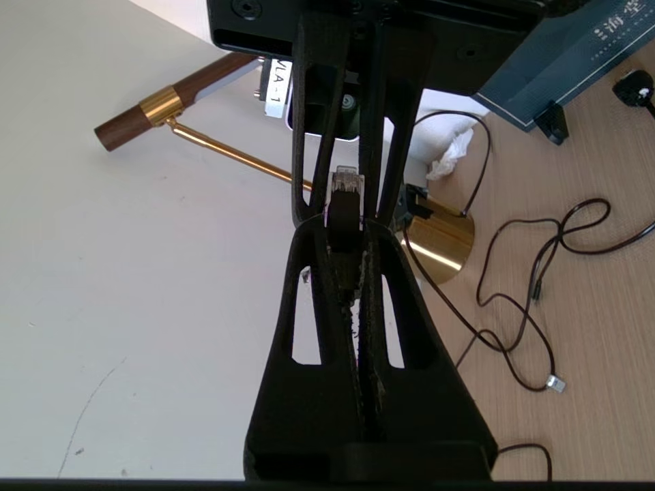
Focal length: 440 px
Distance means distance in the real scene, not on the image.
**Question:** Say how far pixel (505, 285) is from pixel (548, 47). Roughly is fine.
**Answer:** 28 centimetres

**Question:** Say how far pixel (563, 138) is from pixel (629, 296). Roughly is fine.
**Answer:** 22 centimetres

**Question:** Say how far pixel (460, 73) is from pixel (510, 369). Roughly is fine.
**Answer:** 38 centimetres

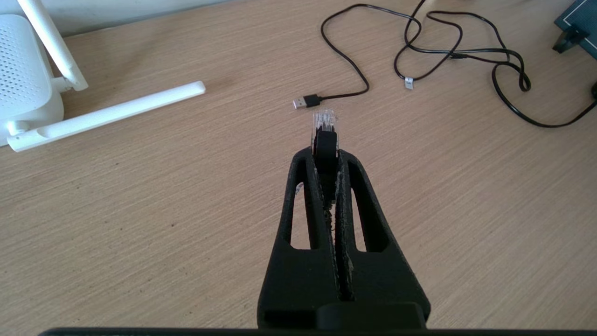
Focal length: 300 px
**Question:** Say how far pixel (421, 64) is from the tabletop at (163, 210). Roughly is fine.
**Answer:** 37 centimetres

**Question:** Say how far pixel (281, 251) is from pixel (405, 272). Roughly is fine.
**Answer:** 3 centimetres

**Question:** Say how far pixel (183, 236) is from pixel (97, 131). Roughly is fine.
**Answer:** 13 centimetres

